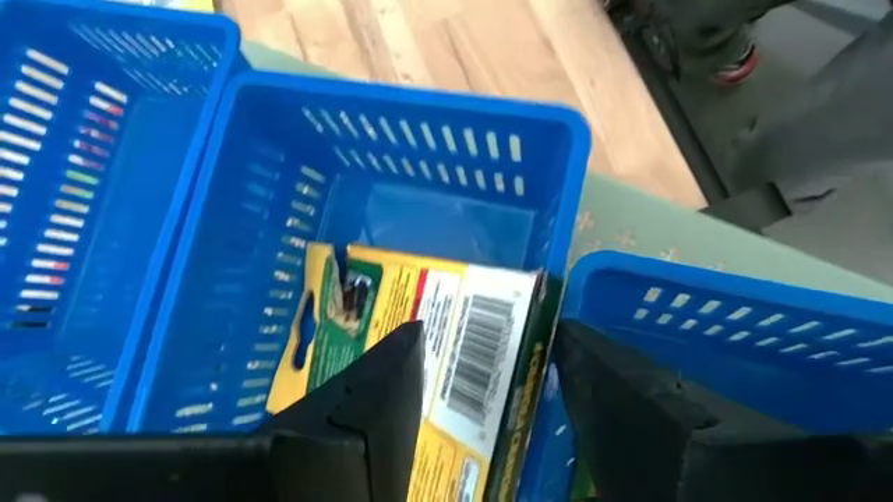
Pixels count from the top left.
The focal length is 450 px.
Input: Determine the lateral and vertical displacement of the end effector required to align it with the yellow pack in the tool frame.
Output: left by 2 mm, then up by 5 mm
